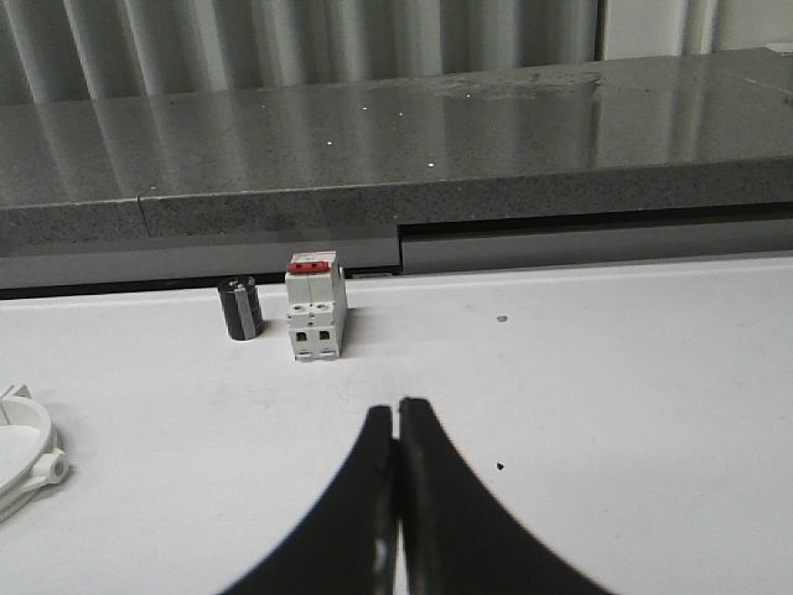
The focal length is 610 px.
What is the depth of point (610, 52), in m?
1.040
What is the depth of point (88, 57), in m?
1.054
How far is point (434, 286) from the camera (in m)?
0.559
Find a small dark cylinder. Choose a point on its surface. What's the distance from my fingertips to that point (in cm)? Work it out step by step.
Where the fingertips would meet: at (408, 450), depth ~ 11.7 cm
Small dark cylinder: at (238, 290), depth ~ 48.3 cm
Ahead = object depth - fingertip depth = 48.3 - 11.7 = 36.6 cm
Right of the fingertips ~ -12.5 cm
Down from the fingertips ~ -2.6 cm
Distance = sqrt(ahead**2 + right**2 + down**2) = sqrt(36.6**2 + (-12.5)**2 + (-2.6)**2) = 38.8 cm
